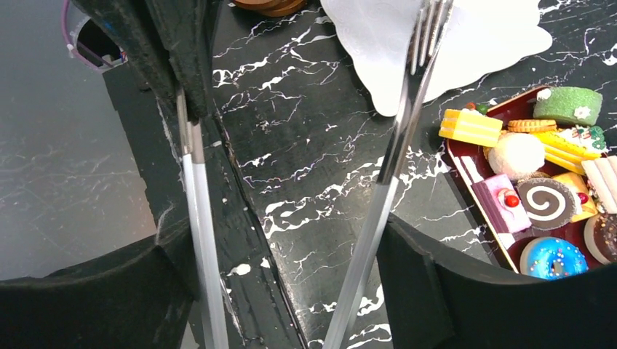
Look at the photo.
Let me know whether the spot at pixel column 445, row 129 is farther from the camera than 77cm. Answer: no
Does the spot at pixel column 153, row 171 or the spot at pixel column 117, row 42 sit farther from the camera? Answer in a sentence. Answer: Of the spot at pixel column 153, row 171 and the spot at pixel column 117, row 42, the more distant from the viewpoint is the spot at pixel column 153, row 171.
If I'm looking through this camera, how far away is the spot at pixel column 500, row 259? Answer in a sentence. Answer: The spot at pixel column 500, row 259 lies at roughly 37.8cm from the camera.
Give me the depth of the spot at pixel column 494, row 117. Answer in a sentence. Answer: Seen from the camera, the spot at pixel column 494, row 117 lies at a depth of 40.6cm.
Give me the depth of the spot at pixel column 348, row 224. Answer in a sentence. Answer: In this image, the depth of the spot at pixel column 348, row 224 is roughly 39.5cm.
